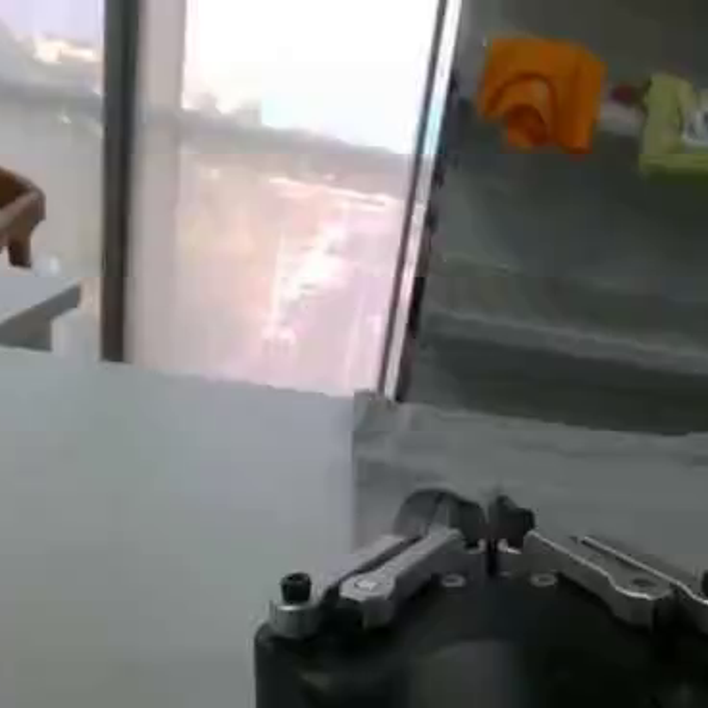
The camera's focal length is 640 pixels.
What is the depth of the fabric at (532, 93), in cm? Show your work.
True size ~ 18.0 cm
Edge pixels: (481, 85), (598, 105)
Size in pixels = sqrt((598 - 481)**2 + (105 - 85)**2) = 119 px
Depth = focal length * true size / size in pixels = 640 * 18.0 / 119 = 96.8 cm
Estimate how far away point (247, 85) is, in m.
1.483
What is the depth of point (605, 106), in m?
0.982
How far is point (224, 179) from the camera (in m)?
1.549
